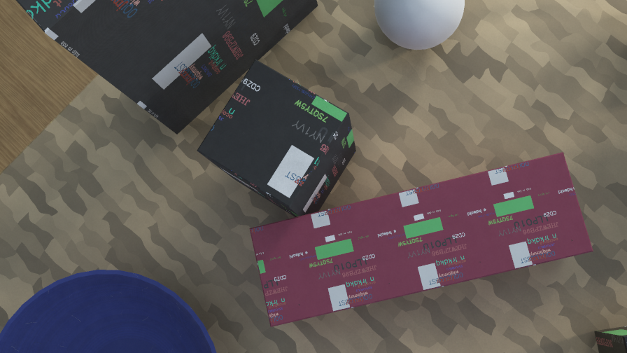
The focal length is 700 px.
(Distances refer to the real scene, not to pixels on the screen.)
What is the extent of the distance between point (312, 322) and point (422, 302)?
0.274 feet

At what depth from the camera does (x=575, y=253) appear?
0.446 meters

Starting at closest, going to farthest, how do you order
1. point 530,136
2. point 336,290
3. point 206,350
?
point 336,290
point 206,350
point 530,136

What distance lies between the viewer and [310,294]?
458 millimetres

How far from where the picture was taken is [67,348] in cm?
53.0

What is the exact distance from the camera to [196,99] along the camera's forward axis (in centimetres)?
53.5

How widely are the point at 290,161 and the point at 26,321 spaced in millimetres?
233

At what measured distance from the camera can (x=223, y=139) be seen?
43.5 centimetres

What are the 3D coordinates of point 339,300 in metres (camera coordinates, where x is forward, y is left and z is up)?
(0.456, -0.017, -0.081)

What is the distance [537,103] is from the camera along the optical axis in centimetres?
53.8

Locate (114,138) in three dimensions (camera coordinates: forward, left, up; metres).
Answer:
(0.567, 0.161, 0.031)

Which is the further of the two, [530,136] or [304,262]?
[530,136]

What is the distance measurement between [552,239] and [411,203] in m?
0.092

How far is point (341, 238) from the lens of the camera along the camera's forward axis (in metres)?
0.462

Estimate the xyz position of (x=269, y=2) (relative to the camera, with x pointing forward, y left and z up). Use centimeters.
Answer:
(49.7, 3.1, 12.3)

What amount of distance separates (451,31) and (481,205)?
138mm

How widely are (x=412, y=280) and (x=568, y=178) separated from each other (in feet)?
0.396

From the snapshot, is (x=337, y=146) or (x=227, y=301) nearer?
(x=337, y=146)

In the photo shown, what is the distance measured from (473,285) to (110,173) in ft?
0.970

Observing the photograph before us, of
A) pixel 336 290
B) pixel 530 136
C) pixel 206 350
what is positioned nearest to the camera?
pixel 336 290

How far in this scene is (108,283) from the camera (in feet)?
1.659

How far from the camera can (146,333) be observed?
1.749 ft

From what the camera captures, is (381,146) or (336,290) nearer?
(336,290)
